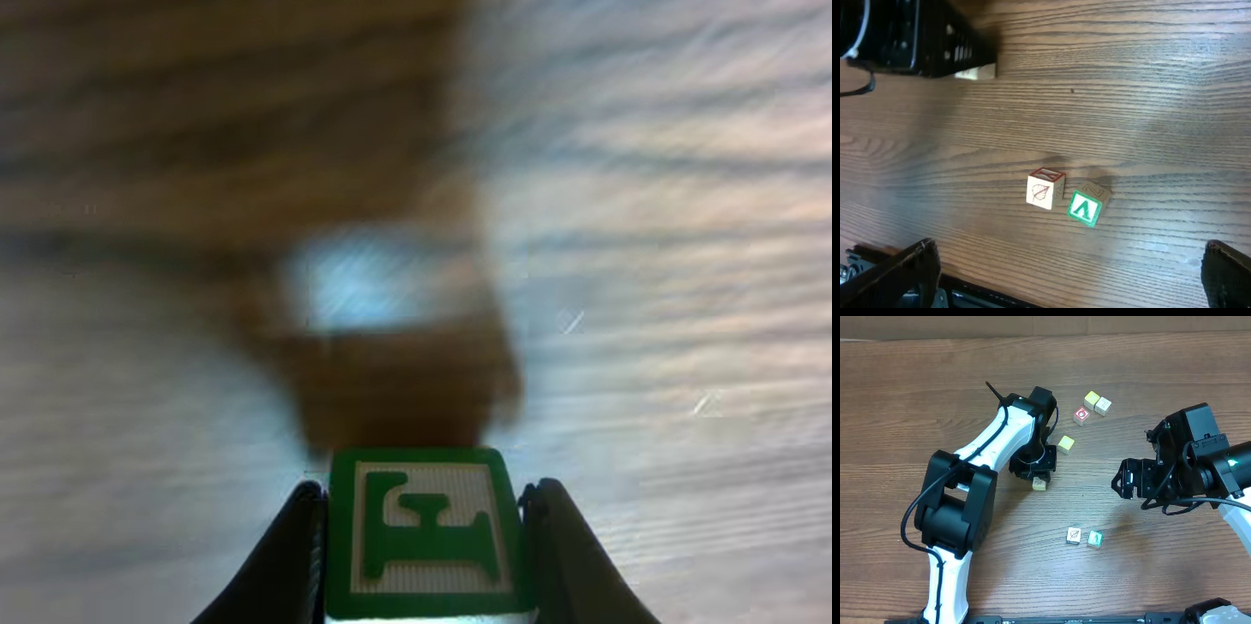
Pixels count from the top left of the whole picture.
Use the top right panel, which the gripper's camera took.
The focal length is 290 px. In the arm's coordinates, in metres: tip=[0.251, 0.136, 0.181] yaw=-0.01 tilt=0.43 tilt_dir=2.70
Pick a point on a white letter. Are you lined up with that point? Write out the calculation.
White letter: pixel (1085, 208)
Spot straight below the gripper: (1150, 139)
Offset right in the picture ≈ -0.051 m
Offset up in the picture ≈ -0.067 m
Picture right, in the arm's axes = (cos(yaw), sin(yaw)) = (cos(-0.01), sin(-0.01)) = (1.000, -0.010)
Picture up, in the arm's axes = (-sin(yaw), cos(yaw)) = (0.010, 1.000)
Move = offset right * picture right + offset up * picture up = -0.051 * (1.000, -0.010) + (-0.067) * (0.010, 1.000) = (-0.052, -0.066) m
New position = tip + move = (0.251, 0.136) + (-0.052, -0.066) = (0.199, 0.070) m
Distance to move = sqrt((-0.052)^2 + (-0.066)^2) = 0.084 m
Lined up (within 0.02 m)? 0.084 >= 0.02, so no
